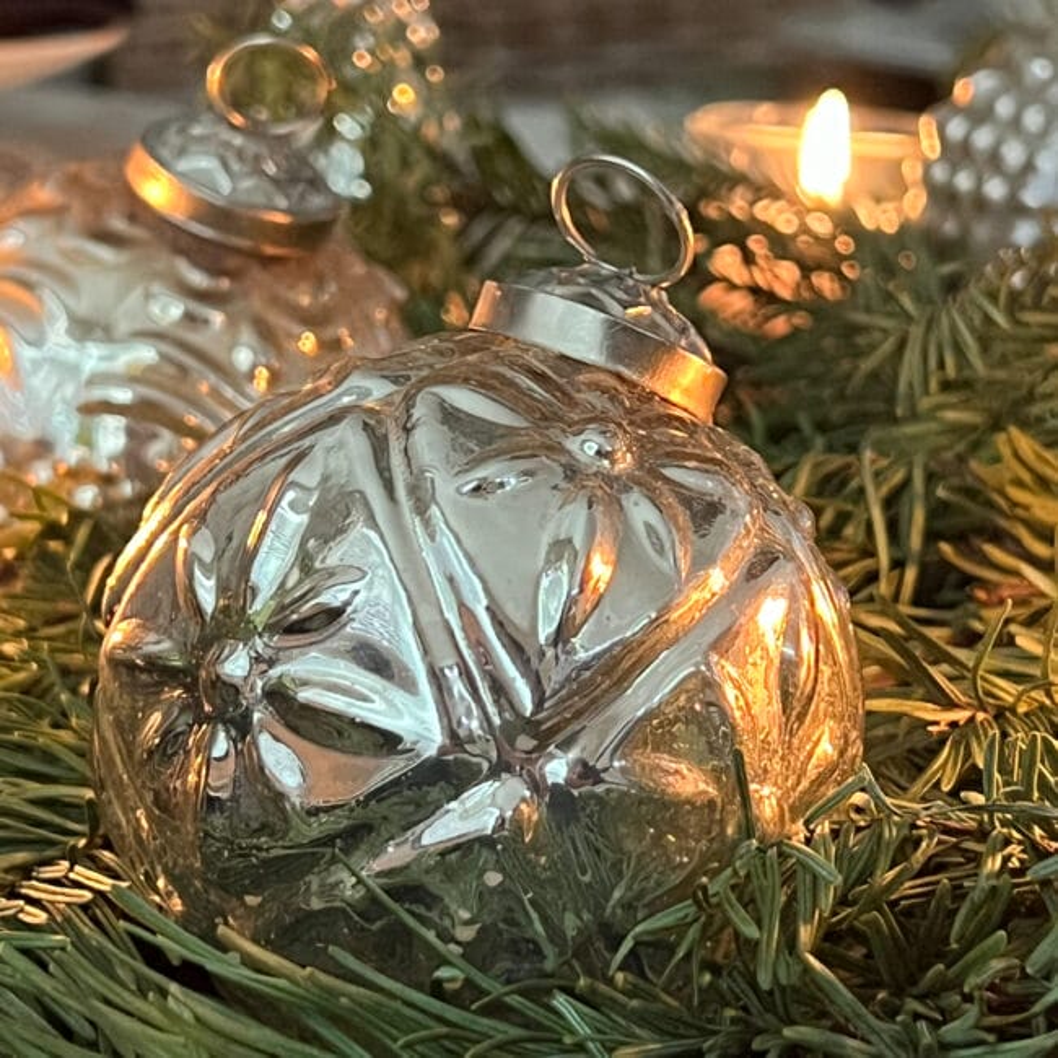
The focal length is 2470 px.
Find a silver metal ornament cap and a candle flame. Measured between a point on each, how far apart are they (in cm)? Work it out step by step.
Silver metal ornament cap: at (611, 305), depth ~ 23.7 cm
Candle flame: at (826, 148), depth ~ 38.9 cm
Gap across the image ~ 5.5 cm
Depth gap = 38.9 - 23.7 = 15.2 cm
Total distance = sqrt(gap across the image**2 + depth gap**2) = sqrt(5.5**2 + 15.2**2) = 16.2 cm
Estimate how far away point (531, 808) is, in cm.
21.5
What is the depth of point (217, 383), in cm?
29.6
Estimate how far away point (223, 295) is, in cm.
29.8
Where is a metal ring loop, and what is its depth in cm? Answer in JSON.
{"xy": [653, 186], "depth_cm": 23.8}
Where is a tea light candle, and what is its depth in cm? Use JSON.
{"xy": [822, 153], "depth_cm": 38.9}
